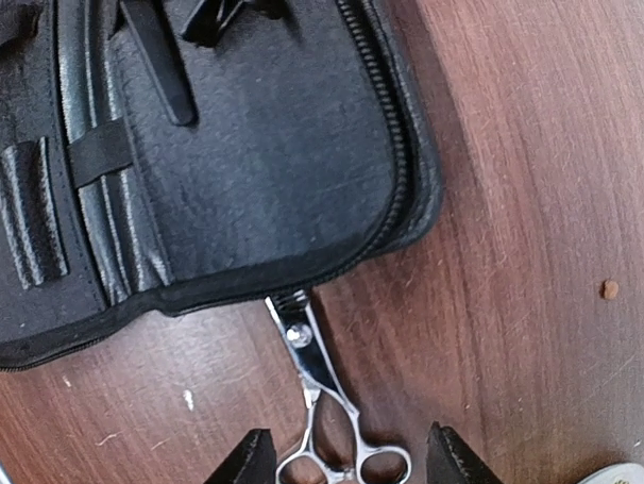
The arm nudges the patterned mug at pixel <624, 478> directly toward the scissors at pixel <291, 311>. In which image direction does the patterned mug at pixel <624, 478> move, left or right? left
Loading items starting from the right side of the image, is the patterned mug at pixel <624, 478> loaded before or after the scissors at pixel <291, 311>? before
